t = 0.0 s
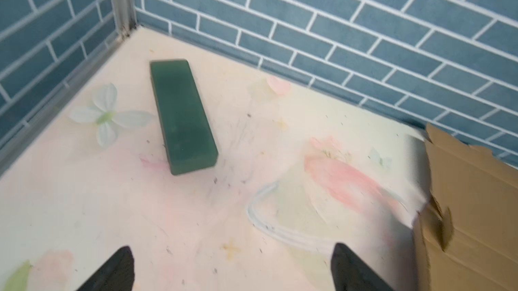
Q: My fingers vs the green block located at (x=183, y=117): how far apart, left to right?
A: Left by 6.8 centimeters.
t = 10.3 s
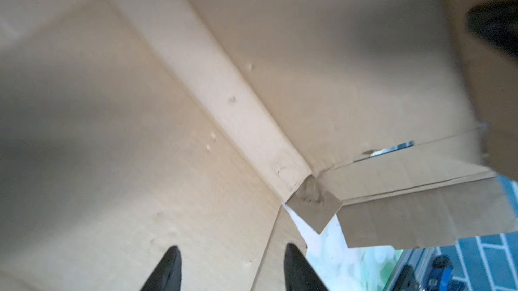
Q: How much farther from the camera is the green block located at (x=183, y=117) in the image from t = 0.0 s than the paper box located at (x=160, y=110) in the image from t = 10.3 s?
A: 14.3 centimeters.
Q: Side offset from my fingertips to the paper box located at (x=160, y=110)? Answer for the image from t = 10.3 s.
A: Left by 6.1 centimeters.
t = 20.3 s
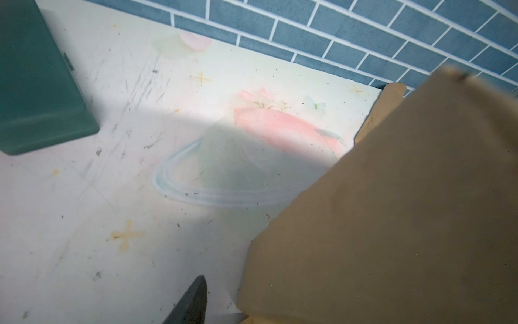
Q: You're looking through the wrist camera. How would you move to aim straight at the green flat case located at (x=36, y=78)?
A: Left by 19.2 centimeters and up by 8.9 centimeters.
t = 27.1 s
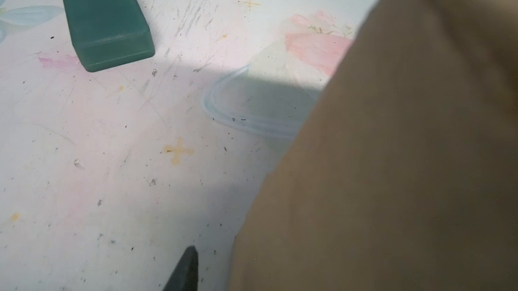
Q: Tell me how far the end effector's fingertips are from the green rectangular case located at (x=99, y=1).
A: 25.7 centimeters.
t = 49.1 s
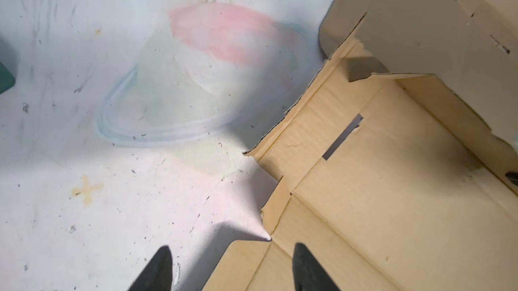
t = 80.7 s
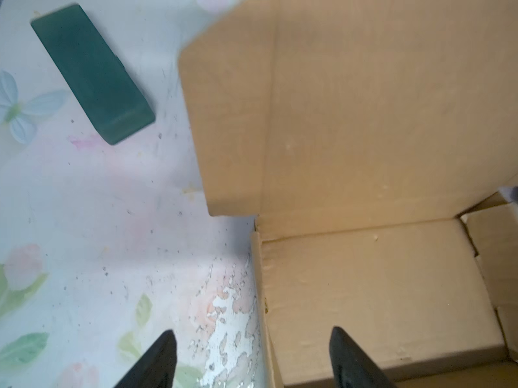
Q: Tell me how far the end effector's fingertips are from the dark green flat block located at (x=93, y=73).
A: 34.7 centimeters.
